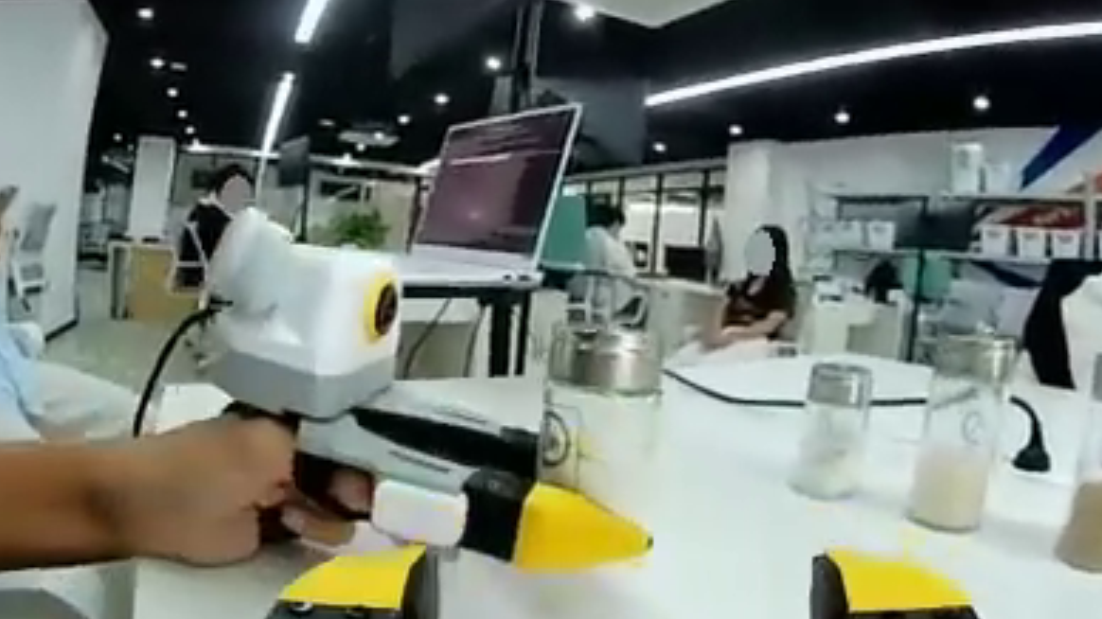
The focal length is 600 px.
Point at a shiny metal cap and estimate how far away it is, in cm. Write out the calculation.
Location: (589, 359)
Edge pixels: (552, 356), (660, 363)
Apparent span = √((660 - 552)² + (363 - 356)²) = 108 px
True span ≈ 4.0 cm
Depth = focal length · true span / apparent span = 600 · 4.0 / 108 = 22.2 cm
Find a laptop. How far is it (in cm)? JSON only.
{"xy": [481, 231], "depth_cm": 84.4}
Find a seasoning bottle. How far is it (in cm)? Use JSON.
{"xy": [967, 396], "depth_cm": 30.4}
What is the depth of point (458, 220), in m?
0.898
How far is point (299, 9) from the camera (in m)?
3.833
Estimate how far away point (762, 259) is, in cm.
288.1
